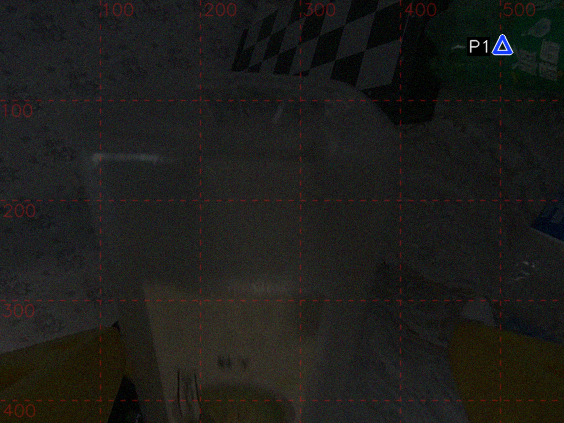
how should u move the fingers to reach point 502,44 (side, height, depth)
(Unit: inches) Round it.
5 inches right, 3 inches up and 6 inches forward from the fingertips.

